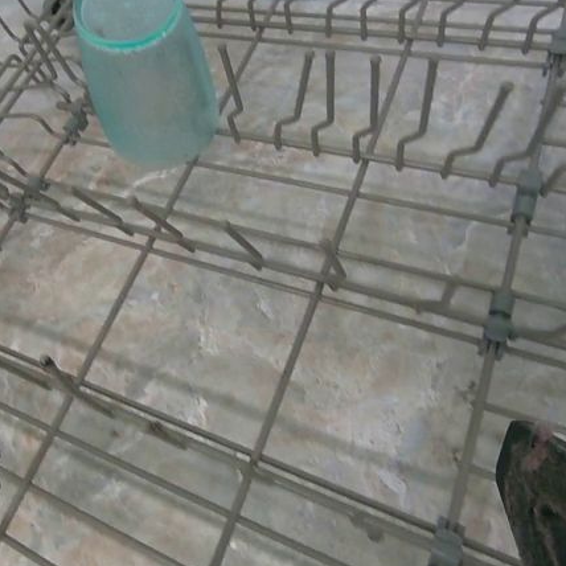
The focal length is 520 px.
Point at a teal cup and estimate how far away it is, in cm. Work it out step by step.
Location: (146, 64)
Edge pixels: (87, 83), (202, 48)
Apparent span = √((202 − 87)² + (83 − 48)²) = 120 px
Actual span ≈ 6.4 cm
Depth = focal length × actual span ÷ apparent span = 520 × 6.4 ÷ 120 = 27.7 cm
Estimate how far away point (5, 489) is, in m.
0.30
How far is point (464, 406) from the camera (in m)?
0.27
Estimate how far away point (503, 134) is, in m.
0.34
